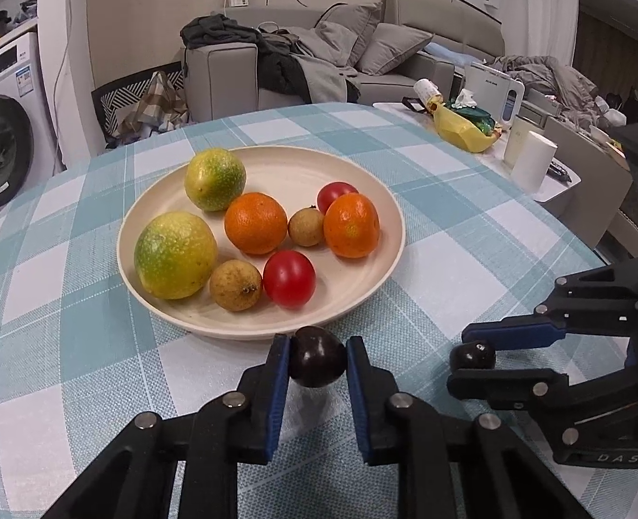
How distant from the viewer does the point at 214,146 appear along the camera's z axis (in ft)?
1.064

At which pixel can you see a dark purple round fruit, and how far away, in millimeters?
[316, 358], 108 millimeters

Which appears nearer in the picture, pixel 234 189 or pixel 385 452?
pixel 385 452

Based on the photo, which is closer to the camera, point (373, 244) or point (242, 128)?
point (373, 244)

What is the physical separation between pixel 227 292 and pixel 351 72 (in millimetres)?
1303

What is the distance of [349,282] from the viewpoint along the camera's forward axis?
17.9cm

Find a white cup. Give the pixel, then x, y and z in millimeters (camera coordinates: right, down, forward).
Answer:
[533,160], at (442, -207, 461)

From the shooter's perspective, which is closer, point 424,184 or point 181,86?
point 424,184

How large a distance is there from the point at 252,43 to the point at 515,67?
2.013 m

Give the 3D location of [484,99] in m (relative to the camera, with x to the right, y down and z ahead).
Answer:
(0.488, -0.475, 0.673)

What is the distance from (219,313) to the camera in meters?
0.157

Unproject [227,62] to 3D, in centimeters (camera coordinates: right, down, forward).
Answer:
(-30.3, -66.2, 78.6)

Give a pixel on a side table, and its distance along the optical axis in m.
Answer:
(549, 183), 0.572 m

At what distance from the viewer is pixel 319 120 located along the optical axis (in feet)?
1.311

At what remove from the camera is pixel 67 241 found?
7.67 inches

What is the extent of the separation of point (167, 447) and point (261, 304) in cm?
10.6

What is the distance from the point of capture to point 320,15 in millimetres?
1289

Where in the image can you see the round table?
(445, 264)

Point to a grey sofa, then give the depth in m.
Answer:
(387,88), 1.173 m

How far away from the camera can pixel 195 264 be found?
0.465ft

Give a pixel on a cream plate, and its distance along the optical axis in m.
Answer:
[374, 183], 0.225 m

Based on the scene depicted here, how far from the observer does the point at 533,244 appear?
0.233 m

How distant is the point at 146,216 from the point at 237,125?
0.795 ft
